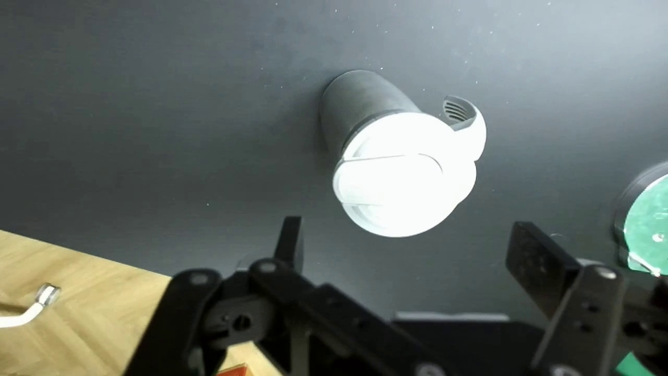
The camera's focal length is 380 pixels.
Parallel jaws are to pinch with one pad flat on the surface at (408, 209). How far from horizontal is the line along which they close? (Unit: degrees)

84

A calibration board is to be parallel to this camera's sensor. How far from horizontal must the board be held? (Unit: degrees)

24

